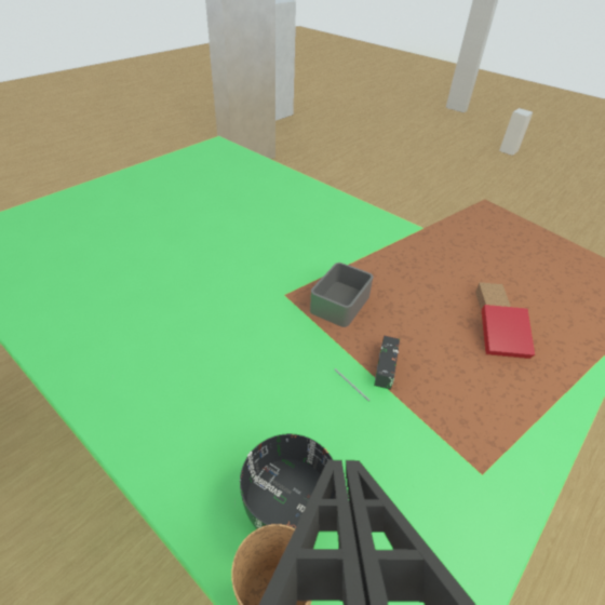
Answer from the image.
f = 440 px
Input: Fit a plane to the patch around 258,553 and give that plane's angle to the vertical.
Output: 2 degrees
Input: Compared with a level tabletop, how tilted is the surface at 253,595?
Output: 0 degrees
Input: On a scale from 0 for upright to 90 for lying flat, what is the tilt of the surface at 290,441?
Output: 2 degrees
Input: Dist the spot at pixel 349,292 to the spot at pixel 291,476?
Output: 37 cm
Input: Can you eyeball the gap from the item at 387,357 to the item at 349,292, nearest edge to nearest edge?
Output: 7 cm
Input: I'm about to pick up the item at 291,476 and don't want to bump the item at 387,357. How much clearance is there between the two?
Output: 16 cm
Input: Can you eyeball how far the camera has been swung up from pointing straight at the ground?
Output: 48 degrees
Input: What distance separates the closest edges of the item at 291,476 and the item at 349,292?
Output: 25 cm
